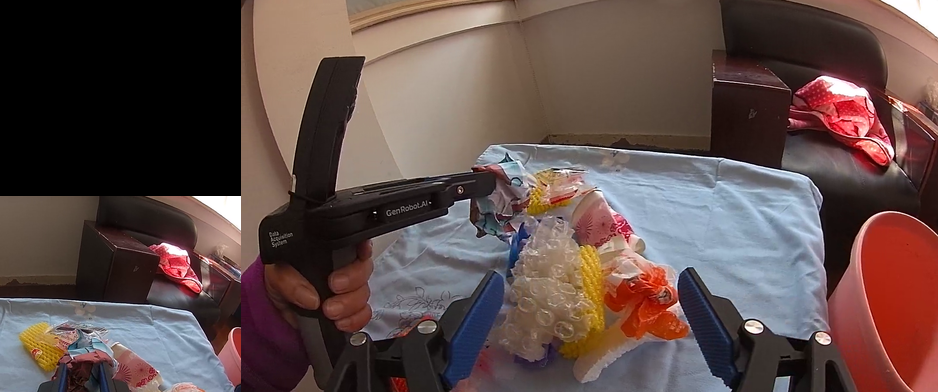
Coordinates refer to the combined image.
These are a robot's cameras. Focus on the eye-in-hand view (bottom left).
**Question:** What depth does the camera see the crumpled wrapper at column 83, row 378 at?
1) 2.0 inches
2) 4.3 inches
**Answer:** 2)

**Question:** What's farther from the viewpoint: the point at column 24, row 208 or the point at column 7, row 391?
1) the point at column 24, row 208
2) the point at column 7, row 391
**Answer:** 1)

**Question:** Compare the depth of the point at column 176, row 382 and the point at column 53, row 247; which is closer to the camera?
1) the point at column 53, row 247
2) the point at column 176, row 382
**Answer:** 2)

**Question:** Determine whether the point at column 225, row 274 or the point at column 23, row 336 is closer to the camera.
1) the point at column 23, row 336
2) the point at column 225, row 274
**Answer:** 1)

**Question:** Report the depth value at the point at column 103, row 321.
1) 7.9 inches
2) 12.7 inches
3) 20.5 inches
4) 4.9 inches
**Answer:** 2)

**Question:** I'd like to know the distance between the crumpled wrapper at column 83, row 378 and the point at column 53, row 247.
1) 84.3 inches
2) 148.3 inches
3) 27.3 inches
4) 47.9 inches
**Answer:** 4)

